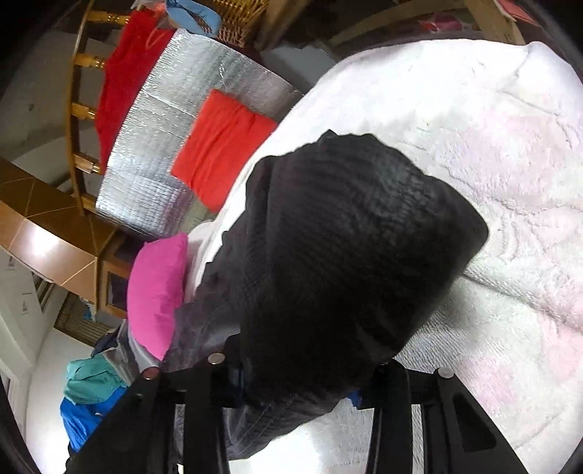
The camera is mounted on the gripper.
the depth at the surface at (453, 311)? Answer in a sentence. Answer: The surface at (453, 311) has a depth from the camera of 100 millimeters.
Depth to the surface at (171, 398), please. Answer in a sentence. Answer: Along the camera's viewing axis, the surface at (171, 398) is 63 millimeters out.
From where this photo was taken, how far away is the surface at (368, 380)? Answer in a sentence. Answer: From where the picture was taken, the surface at (368, 380) is about 75 millimeters away.
